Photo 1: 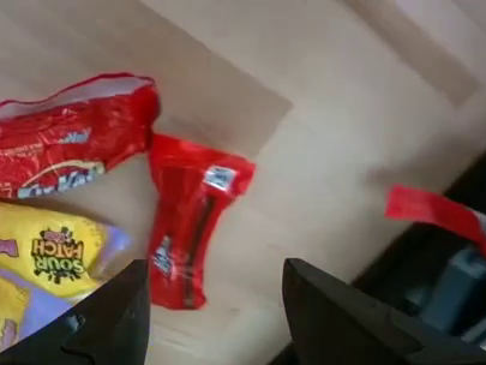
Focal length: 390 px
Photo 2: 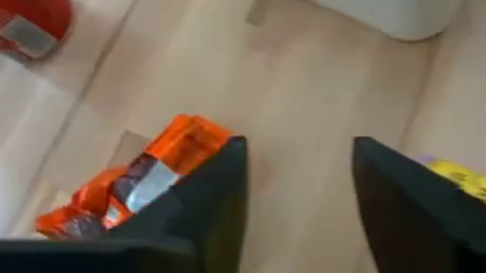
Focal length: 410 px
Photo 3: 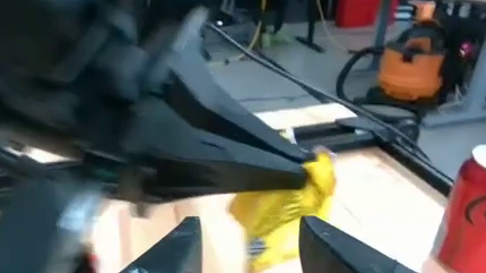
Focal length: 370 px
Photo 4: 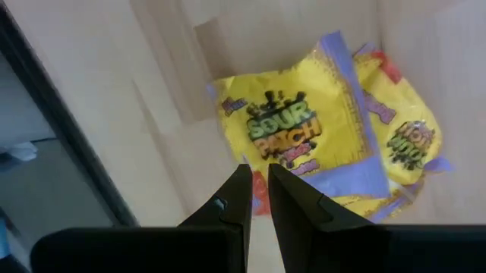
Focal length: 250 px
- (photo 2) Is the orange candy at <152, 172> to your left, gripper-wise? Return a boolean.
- True
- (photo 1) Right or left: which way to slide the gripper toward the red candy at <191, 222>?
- Left
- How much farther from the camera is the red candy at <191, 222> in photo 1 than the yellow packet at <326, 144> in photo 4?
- 2.1 centimetres
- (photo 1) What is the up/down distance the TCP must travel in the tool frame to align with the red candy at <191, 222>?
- Up by 0.3 centimetres
